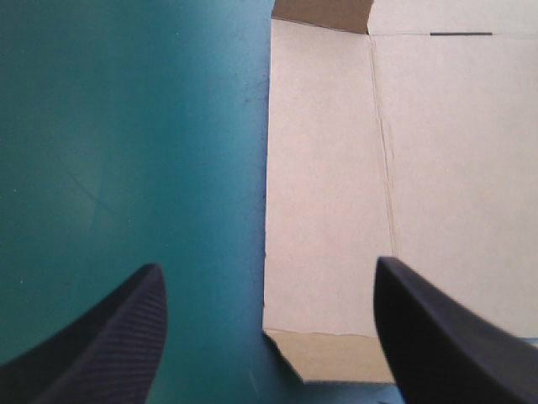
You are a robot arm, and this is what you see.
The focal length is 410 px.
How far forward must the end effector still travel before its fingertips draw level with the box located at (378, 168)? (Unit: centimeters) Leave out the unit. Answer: 22.4
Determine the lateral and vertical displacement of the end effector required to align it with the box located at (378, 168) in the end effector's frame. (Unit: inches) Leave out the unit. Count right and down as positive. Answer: (3.7, 1.6)
